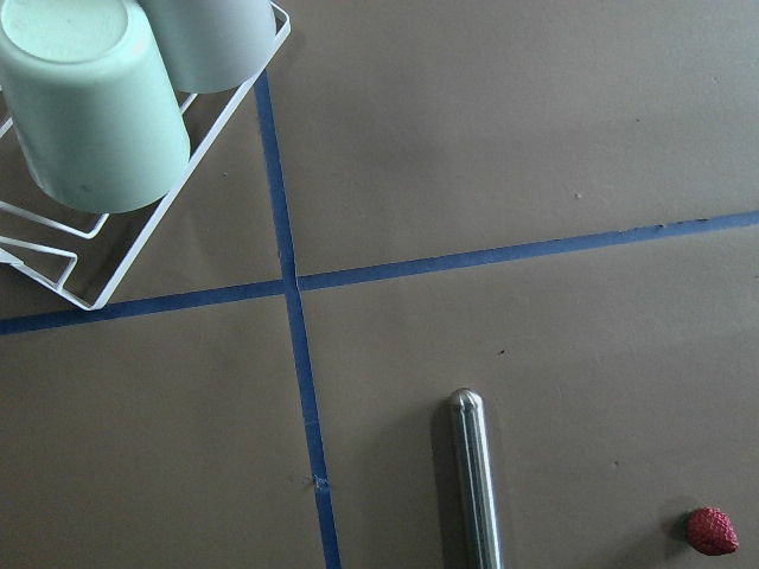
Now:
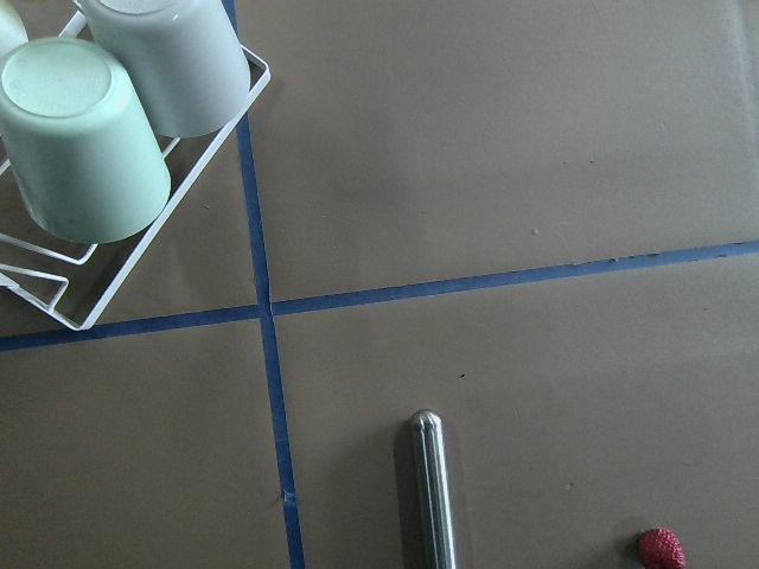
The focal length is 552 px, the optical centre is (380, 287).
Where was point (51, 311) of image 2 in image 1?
[60, 289]
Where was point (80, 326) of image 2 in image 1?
[91, 306]
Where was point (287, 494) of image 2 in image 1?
[319, 480]
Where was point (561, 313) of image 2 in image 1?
[606, 284]
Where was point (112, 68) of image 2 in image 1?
[128, 7]
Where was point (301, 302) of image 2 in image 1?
[329, 276]
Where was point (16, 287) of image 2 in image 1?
[19, 264]
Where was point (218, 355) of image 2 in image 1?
[242, 334]
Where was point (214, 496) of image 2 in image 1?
[241, 484]
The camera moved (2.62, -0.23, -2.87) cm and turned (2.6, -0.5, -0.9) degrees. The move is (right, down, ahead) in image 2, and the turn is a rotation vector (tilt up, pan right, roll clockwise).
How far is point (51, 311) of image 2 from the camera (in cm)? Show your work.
Same point in image 1: (60, 289)
Lens distortion: small
With the camera's turn undone = (60, 289) rotated by (-2.6, 0.5, 0.9) degrees = (66, 309)
Shift in x = 66 - 51 = 15 px
Pixels from centre = 66 - 380 = -314 px
Depth = (focal length × move right - pixels from centre × move ahead) / shift = (552 × 2.62 - (-314) × (-2.87)) / 15 = (1446.24 - 901.18) / 15 = 545.06 / 15 = 36.3 cm
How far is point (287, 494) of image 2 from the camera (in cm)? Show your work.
Same point in image 1: (319, 480)
Lens distortion: small
With the camera's turn undone = (319, 480) rotated by (-2.6, 0.5, 0.9) degrees = (320, 507)
Shift in x = 320 - 287 = 33 px
Pixels from centre = 320 - 380 = -60 px
Depth = (focal length × move right - pixels from centre × move ahead) / shift = (552 × 2.62 - (-60) × (-2.87)) / 33 = (1446.24 - 172.2) / 33 = 1274.04 / 33 = 38.6 cm
